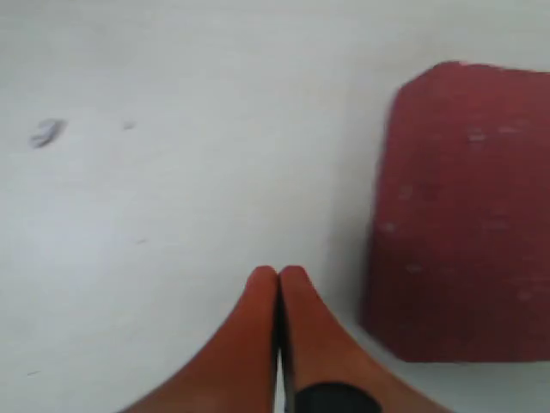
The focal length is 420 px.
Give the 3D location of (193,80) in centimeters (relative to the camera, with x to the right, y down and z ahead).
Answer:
(-3.9, -5.2, 20.7)

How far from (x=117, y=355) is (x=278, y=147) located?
0.124m

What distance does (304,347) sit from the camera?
0.077m

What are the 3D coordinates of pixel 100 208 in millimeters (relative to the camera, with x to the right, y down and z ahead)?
(-81, 10, 198)

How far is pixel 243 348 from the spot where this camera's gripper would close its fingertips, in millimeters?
44

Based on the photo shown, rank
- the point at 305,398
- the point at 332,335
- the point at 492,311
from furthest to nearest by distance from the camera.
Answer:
the point at 492,311 > the point at 332,335 > the point at 305,398

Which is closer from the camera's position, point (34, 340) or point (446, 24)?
point (34, 340)

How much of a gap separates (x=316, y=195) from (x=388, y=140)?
0.151ft

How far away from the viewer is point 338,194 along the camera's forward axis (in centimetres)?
21.8

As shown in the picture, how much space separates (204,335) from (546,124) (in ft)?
0.604

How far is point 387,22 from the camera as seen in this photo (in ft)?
0.734

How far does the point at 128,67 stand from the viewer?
0.202 m

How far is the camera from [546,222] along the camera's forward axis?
0.613 feet

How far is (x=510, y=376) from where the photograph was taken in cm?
23.4

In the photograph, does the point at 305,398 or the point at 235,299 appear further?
the point at 235,299

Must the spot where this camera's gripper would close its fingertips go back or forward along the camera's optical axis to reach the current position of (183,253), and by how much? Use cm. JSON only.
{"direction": "forward", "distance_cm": 8.4}

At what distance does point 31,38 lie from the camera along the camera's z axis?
196 millimetres

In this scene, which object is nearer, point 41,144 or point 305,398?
point 305,398

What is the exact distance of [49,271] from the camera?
19.3 centimetres

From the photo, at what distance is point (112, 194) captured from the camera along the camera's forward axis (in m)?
0.199

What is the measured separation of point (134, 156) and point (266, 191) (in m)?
0.066

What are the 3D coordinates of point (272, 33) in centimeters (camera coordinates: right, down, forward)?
(0.0, -7.7, 21.4)

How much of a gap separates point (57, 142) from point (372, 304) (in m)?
0.166

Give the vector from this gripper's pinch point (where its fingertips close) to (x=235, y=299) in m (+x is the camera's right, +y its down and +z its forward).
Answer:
(-0.020, 0.023, 0.088)

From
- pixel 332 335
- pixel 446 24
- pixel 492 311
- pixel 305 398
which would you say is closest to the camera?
pixel 305 398

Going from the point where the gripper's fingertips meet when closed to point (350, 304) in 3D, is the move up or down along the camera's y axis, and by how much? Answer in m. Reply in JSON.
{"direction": "down", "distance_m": 0.028}
